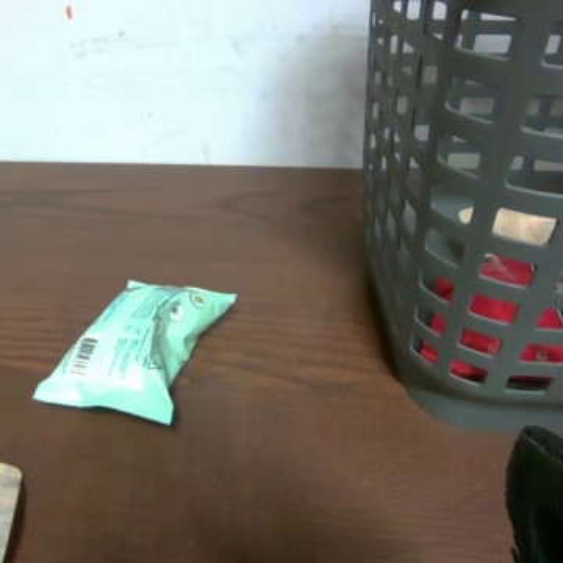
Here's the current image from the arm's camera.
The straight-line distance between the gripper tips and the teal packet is 205 millimeters.
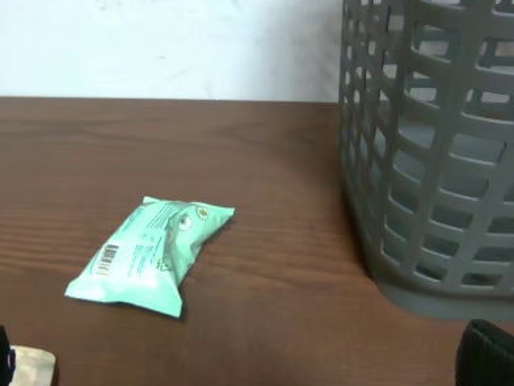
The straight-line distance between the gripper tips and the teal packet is 205 millimeters.
